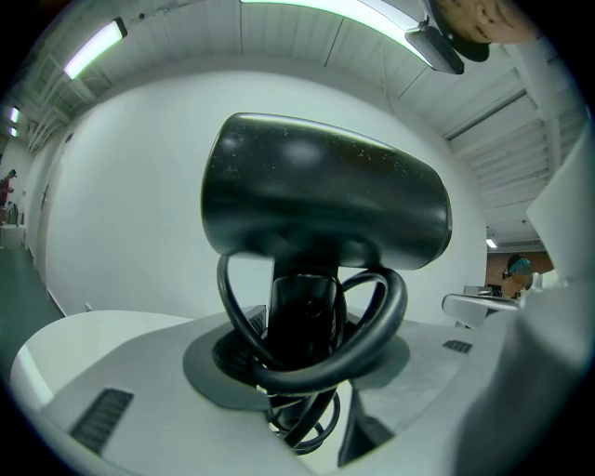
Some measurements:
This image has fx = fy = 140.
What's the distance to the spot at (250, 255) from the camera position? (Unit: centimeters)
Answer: That's 8.9cm.
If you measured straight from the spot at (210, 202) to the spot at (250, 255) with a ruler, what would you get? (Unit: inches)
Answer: Close to 1.6in.
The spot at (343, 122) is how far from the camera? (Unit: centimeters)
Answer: It's roughly 65.2cm from the lens.
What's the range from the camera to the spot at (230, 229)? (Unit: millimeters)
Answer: That's 72mm.
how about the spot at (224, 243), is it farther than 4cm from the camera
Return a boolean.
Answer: True
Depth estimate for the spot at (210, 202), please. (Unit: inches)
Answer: 2.4in, roughly.
